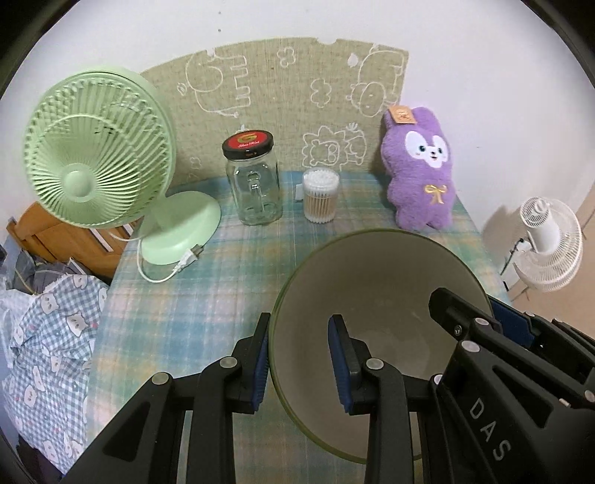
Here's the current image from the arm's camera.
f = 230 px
Looking at this photo, what's the depth of the spot at (124,153)?
A: 12.0 inches
B: 24.3 inches
C: 5.9 inches
C

How far off is the spot at (305,279) from whoever took this picture?
A: 4.7 inches
B: 10.9 inches
C: 16.6 inches
D: 7.1 inches
A

Compare the depth of the spot at (338,222) and the spot at (411,346); which is closer to the camera?
A: the spot at (411,346)
B: the spot at (338,222)
A

What distance is there between the spot at (453,245) and the spot at (365,103)?
A: 5.9 inches
B: 11.7 inches
B

Which is further into the scene, the spot at (453,245) or the spot at (285,309)?
A: the spot at (453,245)
B: the spot at (285,309)
A

what depth is the spot at (365,103) at
A: 12.7 inches
B: 32.4 inches
C: 20.3 inches
A

